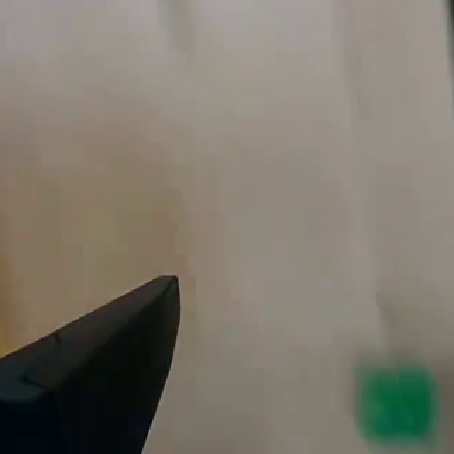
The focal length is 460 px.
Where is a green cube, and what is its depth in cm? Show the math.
Pixel: (396, 402)
Edges: (358, 403), (437, 403)
Span in pixels = 437 - 358 = 79 px
Actual span ~ 4.4 cm
Depth = focal length * actual span / span in pixels = 460 * 4.4 / 79 = 25.6 cm
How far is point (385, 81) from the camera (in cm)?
21.8
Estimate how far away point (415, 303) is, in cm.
23.7
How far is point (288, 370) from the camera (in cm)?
23.2
